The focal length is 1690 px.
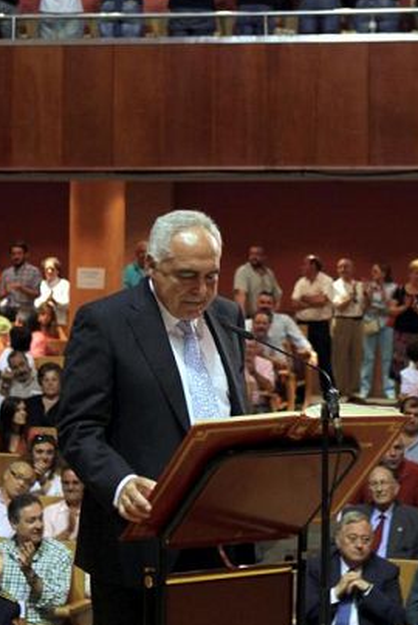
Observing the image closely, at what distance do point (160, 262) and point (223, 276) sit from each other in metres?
11.7

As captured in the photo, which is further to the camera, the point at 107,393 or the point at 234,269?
the point at 234,269

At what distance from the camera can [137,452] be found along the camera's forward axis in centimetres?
325

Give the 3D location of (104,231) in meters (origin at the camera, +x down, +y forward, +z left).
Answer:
(-0.56, 11.74, 0.72)

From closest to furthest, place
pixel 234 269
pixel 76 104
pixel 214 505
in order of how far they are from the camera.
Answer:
pixel 214 505
pixel 76 104
pixel 234 269

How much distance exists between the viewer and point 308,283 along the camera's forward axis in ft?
35.6

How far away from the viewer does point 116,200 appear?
11.9m

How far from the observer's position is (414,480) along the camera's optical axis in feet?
22.6

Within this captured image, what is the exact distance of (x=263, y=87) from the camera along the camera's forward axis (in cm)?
994

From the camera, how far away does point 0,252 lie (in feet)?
51.3

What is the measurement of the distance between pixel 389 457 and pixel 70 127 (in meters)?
4.07

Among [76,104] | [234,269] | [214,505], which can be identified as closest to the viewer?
[214,505]

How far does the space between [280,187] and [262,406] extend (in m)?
6.94

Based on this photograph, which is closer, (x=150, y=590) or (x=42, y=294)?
(x=150, y=590)

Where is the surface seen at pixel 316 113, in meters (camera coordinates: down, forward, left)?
(-1.16, 9.90, -0.63)

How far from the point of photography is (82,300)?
11.6m

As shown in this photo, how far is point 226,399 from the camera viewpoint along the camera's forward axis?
11.1 feet

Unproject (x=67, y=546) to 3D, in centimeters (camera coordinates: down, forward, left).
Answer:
(83, 596, 50)

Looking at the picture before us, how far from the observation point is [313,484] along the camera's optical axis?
3109 mm

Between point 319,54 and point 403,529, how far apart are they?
438cm

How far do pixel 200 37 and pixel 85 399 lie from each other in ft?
23.0

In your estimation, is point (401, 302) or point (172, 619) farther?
point (401, 302)

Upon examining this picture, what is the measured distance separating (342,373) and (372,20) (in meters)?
2.12
